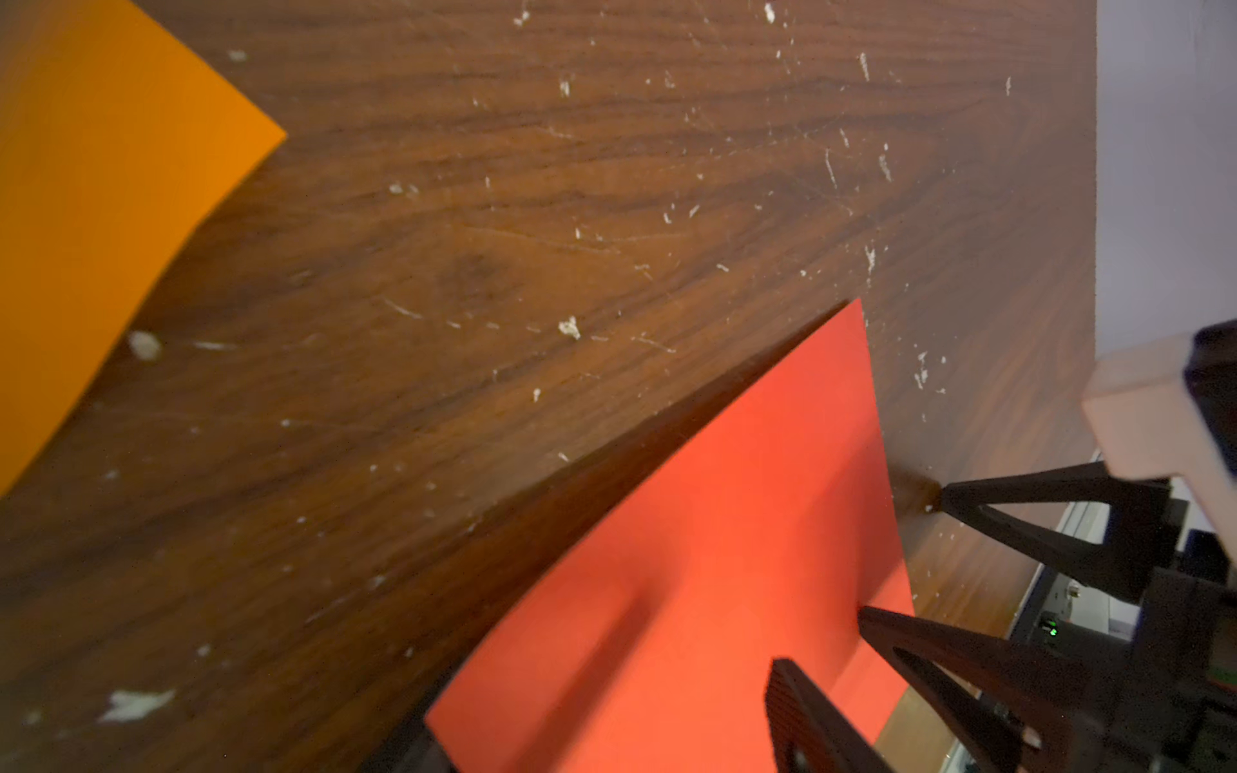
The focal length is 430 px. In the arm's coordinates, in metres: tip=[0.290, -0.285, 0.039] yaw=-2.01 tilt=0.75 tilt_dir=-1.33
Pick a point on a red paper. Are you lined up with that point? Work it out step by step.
Red paper: at (703, 536)
Going straight down, the gripper lands at: (581, 634)
Offset right in the picture ≈ 0.043 m
Offset up in the picture ≈ 0.017 m
Picture right, in the arm's axes = (cos(yaw), sin(yaw)) = (cos(-2.01), sin(-2.01)) = (-0.425, -0.905)
Picture up, in the arm's axes = (-sin(yaw), cos(yaw)) = (0.905, -0.425)
Move = offset right × picture right + offset up × picture up = 0.043 × (-0.425, -0.905) + 0.017 × (0.905, -0.425) = (-0.003, -0.046) m
Goal = tip + move = (0.290, -0.285) + (-0.003, -0.046) = (0.287, -0.331) m
Length of the move = √((-0.003)² + (-0.046)²) = 0.046 m
Lined up (within 0.02 m)? 0.046 ≥ 0.02, so no
